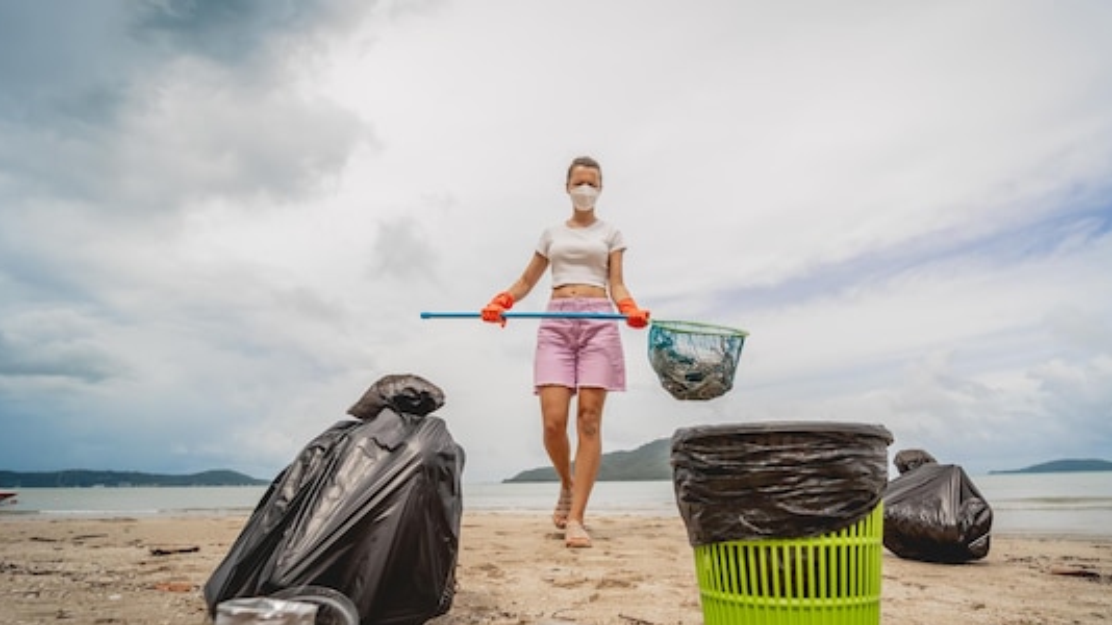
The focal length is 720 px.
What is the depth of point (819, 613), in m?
1.41
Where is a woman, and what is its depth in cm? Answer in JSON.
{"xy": [577, 340], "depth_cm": 286.6}
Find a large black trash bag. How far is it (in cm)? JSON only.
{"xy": [361, 515], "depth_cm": 150.9}
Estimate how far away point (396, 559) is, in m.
1.53
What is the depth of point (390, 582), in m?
1.53
